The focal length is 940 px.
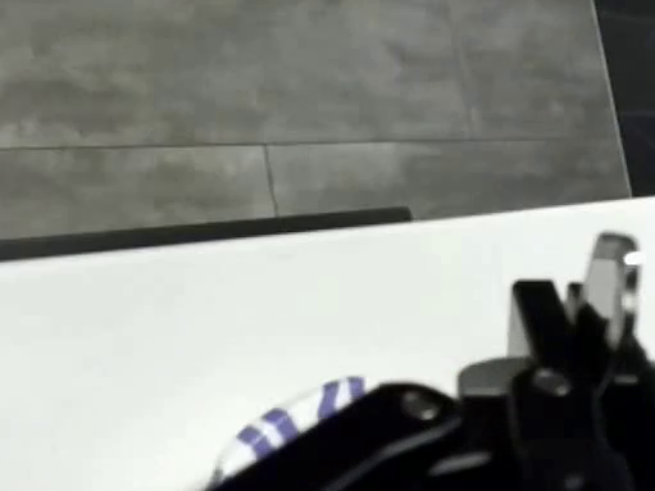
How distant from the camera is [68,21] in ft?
3.909

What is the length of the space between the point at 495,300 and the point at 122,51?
39.48 inches

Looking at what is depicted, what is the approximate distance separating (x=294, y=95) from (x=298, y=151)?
3.39 inches

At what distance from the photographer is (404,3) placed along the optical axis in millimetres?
1581

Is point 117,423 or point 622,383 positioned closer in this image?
point 622,383

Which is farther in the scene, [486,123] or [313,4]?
[486,123]

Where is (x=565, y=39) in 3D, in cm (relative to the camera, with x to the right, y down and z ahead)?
(47.8, -41.3, 185.6)

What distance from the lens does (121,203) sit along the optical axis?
1199mm

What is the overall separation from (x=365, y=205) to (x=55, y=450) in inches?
48.91

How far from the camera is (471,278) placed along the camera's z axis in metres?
0.318

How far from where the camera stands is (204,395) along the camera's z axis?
0.811 ft

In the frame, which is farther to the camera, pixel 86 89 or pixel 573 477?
pixel 86 89

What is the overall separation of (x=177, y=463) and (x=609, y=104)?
1825mm

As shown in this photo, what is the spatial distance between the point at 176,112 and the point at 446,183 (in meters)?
0.509

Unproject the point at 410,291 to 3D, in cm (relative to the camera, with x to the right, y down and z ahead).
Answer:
(2.7, 1.5, 29.9)

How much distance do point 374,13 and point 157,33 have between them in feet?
1.357

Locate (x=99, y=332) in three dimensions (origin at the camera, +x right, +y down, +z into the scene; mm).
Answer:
(-55, 21, 232)

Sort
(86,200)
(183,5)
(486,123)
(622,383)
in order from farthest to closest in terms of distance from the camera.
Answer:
(486,123), (183,5), (86,200), (622,383)

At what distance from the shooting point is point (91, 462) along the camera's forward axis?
22.5 cm

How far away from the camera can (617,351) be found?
0.138 metres

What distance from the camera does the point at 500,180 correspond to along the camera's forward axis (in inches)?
65.37

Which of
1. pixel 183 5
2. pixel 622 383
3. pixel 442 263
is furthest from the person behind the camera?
pixel 183 5

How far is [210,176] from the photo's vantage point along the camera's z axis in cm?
128.9
